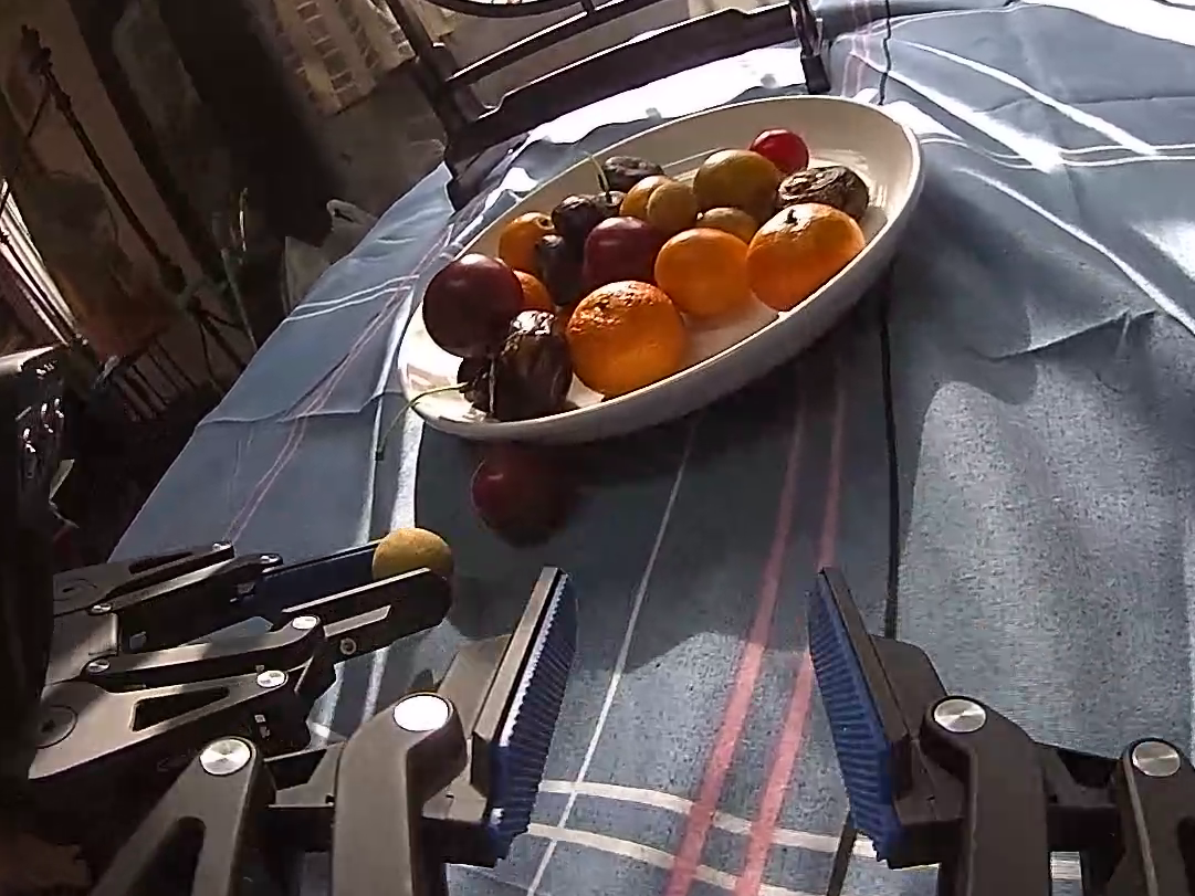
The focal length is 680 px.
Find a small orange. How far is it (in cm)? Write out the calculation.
Pixel: (809, 242)
Edge pixels: (751, 288), (844, 213)
Size in pixels = √((844 - 751)² + (288 - 213)²) = 119 px
True size ≈ 4.2 cm
Distance from the camera = focal length · true size / size in pixels = 680 · 4.2 / 119 = 24.0 cm
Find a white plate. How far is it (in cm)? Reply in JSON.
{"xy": [846, 133], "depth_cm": 31.6}
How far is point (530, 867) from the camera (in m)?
0.138
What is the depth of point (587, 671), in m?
0.181
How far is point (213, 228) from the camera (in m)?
1.551
